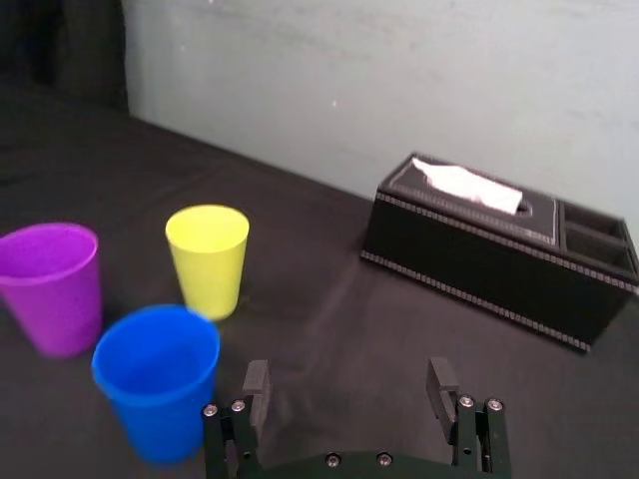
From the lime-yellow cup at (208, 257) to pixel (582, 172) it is 65.1 cm.
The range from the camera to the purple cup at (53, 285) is 24.3 cm.
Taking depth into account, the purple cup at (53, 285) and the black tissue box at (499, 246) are 35.0 cm apart.
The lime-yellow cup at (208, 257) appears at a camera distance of 29.0 cm.
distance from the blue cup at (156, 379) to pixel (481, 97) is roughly 66.2 cm
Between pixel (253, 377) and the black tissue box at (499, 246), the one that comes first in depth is pixel (253, 377).
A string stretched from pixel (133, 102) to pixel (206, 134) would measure 24.9 cm.
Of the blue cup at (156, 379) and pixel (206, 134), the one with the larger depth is pixel (206, 134).
